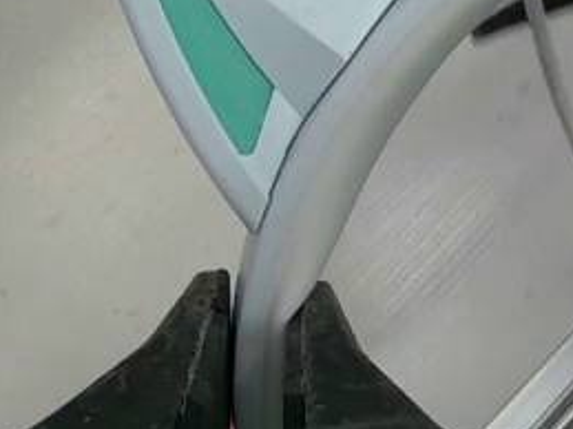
1. So how far away from us is the spot at pixel (483, 321) in this picture, in mm?
441
2. closer to camera: the spot at pixel (381, 405) or the spot at pixel (452, 111)?
spot at pixel (381, 405)
3. I'd like to know which is nearer the camera: the spot at pixel (306, 246) or the spot at pixel (361, 244).
spot at pixel (306, 246)
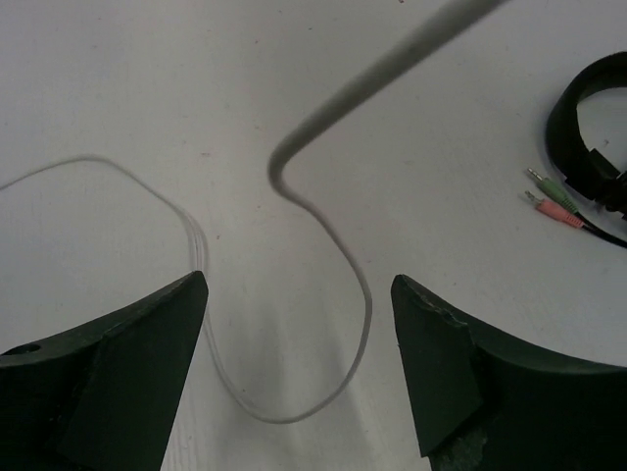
4. So how far away from us is the spot at pixel (56, 192) in this picture, in mm?
253
5. closer to camera: the spot at pixel (386, 45) or the spot at pixel (146, 223)?
spot at pixel (146, 223)
6. I'd like to know which is nearer the camera: the spot at pixel (241, 329) or the spot at pixel (442, 426).
spot at pixel (442, 426)
